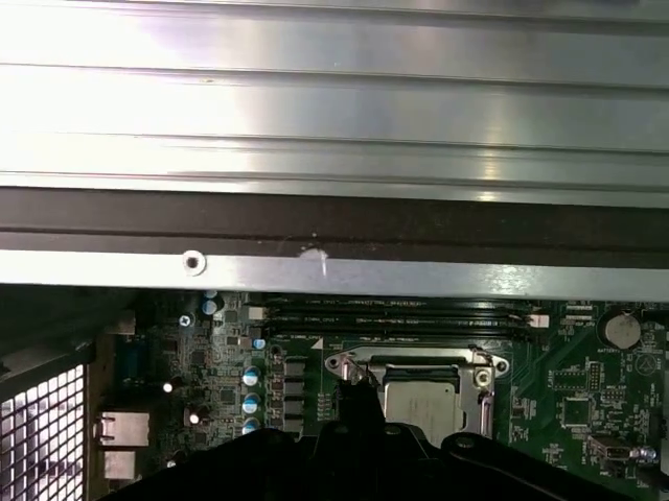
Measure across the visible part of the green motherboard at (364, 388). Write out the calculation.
True size ≈ 30.3 cm
Edge pixels: (117, 378), (662, 402)
Apparent size = sqrt((662 - 117)^2 + (402 - 378)^2) = 546 px
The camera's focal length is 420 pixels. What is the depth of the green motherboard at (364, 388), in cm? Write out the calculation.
Depth = focal length * true size / apparent size = 420 * 30.3 / 546 = 23.3 cm
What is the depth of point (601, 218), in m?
0.078
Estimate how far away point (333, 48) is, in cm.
25.0
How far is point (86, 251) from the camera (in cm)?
7.7
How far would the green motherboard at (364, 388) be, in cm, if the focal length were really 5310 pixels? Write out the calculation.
Depth = focal length * true size / apparent size = 5310 * 30.3 / 546 = 294.7 cm
